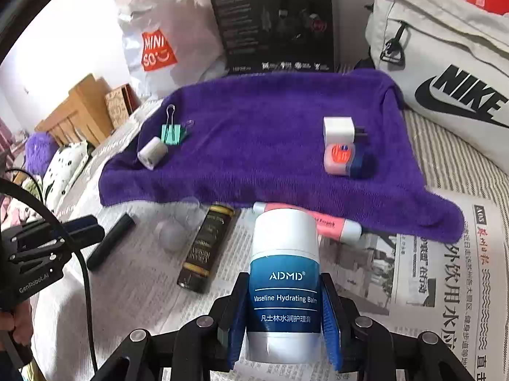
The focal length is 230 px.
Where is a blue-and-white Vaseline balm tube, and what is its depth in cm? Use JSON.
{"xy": [284, 295], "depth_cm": 9.2}
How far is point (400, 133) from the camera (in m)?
0.181
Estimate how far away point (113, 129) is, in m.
0.670
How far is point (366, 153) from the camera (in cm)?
21.0
